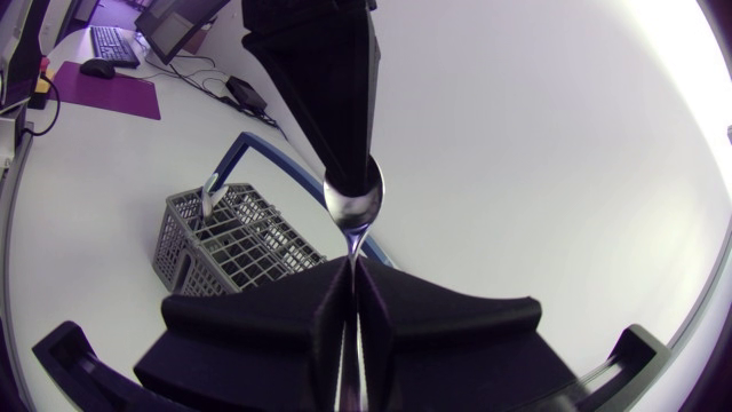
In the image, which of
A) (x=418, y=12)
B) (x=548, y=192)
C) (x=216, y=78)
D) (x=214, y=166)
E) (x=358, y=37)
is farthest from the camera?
(x=216, y=78)

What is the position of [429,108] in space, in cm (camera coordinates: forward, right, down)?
(76.1, 23.1, -26.5)

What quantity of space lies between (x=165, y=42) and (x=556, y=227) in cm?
137.0

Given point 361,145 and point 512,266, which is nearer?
point 361,145

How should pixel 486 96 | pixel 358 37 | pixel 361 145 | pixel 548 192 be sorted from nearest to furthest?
1. pixel 358 37
2. pixel 361 145
3. pixel 548 192
4. pixel 486 96

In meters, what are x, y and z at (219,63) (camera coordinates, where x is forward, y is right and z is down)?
(1.404, -0.906, -0.860)

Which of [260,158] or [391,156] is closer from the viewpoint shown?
[260,158]

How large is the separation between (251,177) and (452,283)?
0.633 meters

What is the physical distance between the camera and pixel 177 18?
62.3 centimetres

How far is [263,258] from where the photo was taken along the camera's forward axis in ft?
0.844

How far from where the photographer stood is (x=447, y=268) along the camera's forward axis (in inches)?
28.12

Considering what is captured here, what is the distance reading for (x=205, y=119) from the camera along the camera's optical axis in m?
0.667

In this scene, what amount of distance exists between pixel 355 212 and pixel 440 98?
0.747 meters

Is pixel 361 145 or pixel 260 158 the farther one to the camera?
pixel 260 158

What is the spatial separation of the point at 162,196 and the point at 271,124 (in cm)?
73.4

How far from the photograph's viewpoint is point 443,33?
0.737 metres

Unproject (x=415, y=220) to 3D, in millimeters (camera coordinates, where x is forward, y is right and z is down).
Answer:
(770, 182, 83)

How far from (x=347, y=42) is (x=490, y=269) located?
744mm

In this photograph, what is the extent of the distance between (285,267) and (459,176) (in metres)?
0.596

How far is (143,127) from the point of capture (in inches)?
16.69

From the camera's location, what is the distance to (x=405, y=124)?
2.620 ft

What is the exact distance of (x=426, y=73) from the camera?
30.25 inches

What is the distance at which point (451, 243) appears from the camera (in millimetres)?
715
